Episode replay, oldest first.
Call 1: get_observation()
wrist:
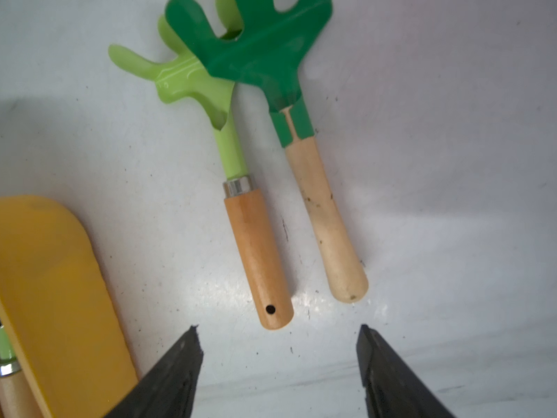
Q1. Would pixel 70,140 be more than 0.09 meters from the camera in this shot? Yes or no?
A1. yes

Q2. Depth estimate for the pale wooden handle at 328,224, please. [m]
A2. 0.12

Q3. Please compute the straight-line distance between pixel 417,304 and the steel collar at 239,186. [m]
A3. 0.13

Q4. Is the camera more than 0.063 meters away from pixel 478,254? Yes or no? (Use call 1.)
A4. yes

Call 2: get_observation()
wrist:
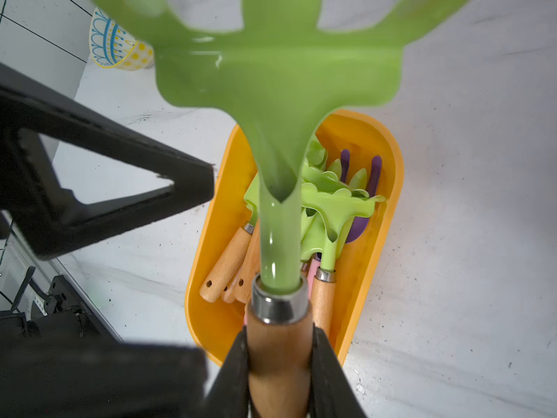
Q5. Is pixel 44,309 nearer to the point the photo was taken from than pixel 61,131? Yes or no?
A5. no

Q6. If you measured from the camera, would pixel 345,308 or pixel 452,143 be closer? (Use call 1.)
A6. pixel 452,143

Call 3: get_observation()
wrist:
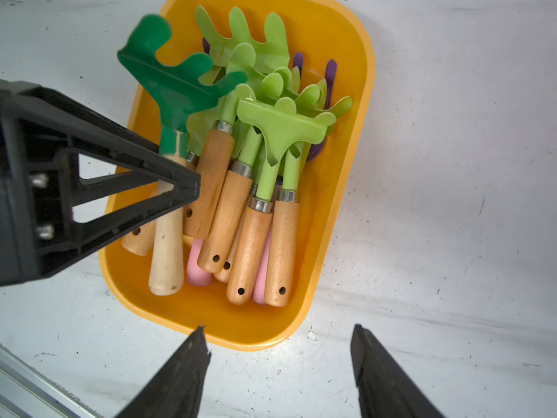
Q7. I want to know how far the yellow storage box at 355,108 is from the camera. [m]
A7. 0.17

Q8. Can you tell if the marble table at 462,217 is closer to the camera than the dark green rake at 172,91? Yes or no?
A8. no

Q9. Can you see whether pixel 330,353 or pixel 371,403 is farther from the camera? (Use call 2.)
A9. pixel 371,403

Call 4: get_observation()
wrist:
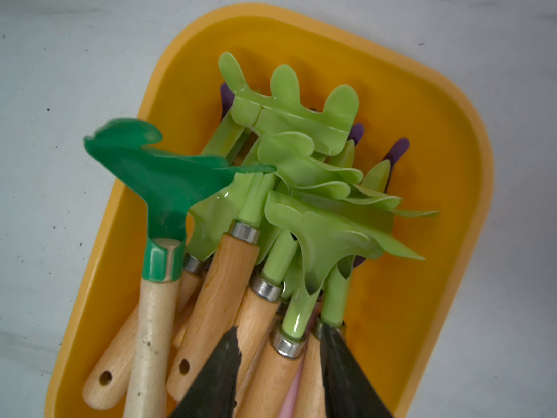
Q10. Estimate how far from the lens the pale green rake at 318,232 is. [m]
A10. 0.12

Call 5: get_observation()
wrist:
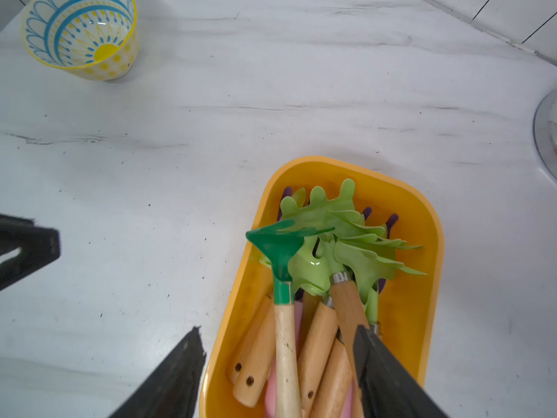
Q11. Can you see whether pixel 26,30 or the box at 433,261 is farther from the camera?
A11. pixel 26,30

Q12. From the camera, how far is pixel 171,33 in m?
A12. 0.33

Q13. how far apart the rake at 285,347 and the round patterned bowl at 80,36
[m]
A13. 0.44

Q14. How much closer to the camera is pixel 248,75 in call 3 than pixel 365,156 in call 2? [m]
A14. 0.03

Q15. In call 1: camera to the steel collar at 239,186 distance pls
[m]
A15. 0.13

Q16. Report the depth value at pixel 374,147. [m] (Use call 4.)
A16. 0.15

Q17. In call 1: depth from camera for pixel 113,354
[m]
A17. 0.18

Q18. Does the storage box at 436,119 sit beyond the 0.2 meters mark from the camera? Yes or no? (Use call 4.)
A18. no

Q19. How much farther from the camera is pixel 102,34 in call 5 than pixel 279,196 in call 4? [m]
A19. 0.20

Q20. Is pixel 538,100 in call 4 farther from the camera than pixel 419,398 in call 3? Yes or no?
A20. yes

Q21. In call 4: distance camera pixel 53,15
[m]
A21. 0.18

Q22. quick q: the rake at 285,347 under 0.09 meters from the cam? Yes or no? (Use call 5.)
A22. no

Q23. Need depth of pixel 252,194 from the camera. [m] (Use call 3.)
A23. 0.20

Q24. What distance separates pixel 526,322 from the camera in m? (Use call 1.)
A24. 0.13

